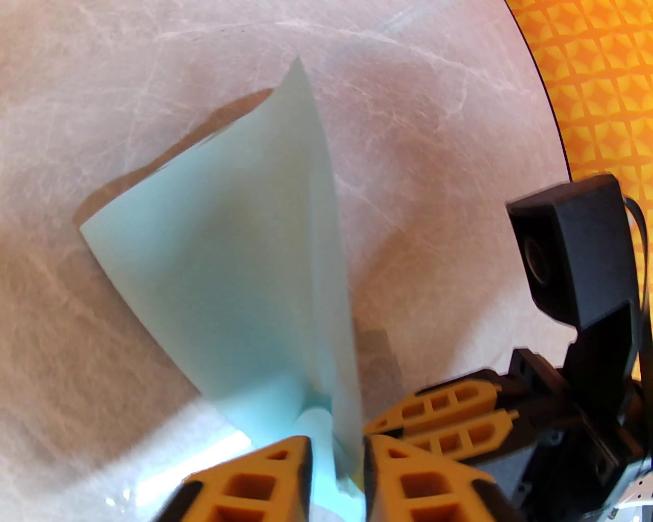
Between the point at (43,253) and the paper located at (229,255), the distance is 2.6 inches.
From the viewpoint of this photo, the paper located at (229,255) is 4.5 inches away.
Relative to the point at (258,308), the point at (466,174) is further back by 3.4 inches.
